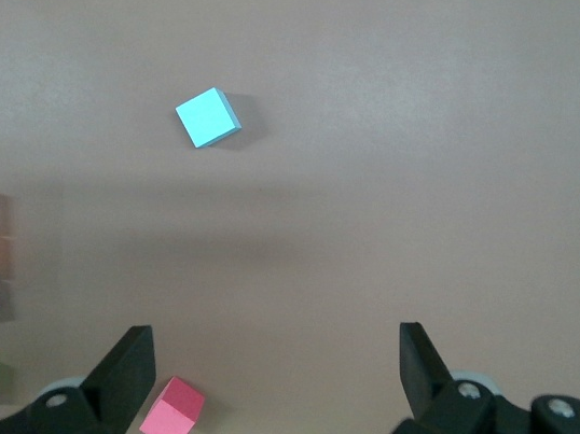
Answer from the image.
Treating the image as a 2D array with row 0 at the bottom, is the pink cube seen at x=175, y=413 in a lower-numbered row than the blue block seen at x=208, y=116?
yes

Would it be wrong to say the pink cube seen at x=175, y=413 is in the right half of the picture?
yes

